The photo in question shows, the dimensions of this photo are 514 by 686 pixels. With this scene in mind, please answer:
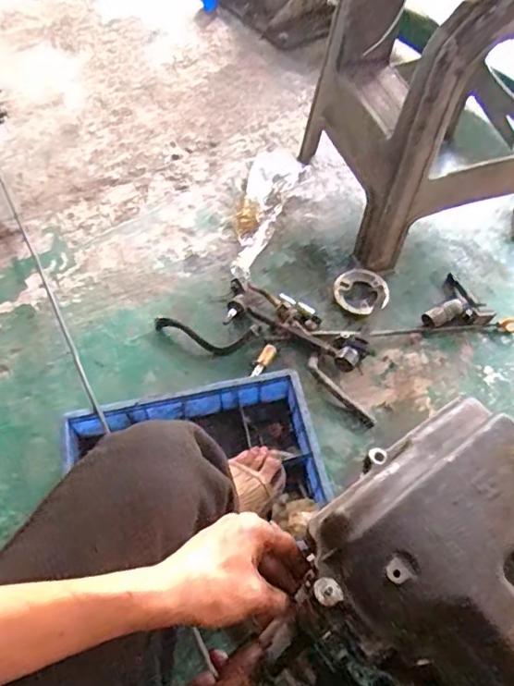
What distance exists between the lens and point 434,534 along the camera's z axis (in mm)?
379

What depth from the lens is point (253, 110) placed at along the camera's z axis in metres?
1.499

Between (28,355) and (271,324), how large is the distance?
19.55 inches

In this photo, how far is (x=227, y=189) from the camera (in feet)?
4.453

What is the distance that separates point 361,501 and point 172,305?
2.764 feet

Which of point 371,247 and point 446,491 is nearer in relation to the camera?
point 446,491

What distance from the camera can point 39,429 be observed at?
1.033m

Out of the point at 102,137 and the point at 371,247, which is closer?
the point at 371,247

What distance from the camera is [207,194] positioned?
1346mm

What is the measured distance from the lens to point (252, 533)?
394 mm

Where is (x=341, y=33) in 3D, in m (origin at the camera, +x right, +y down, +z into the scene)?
(0.180, -0.657, 1.167)

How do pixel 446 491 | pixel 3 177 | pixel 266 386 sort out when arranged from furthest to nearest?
pixel 3 177, pixel 266 386, pixel 446 491

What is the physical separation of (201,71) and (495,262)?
0.994m

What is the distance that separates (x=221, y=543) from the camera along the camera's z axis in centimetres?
37.9

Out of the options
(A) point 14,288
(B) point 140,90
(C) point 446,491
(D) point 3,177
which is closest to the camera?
(C) point 446,491

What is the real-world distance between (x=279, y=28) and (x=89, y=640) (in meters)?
1.784

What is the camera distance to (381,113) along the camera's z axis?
1.111 m

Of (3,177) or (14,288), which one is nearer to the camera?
(14,288)

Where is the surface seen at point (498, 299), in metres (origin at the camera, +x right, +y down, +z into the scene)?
(0.538, -0.098, 1.220)

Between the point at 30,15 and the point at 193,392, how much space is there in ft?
4.467

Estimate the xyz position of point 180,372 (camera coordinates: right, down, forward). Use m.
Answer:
(-0.153, 0.059, 1.103)

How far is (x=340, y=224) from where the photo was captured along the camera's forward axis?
1324mm

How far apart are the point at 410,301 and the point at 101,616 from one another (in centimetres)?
99.0
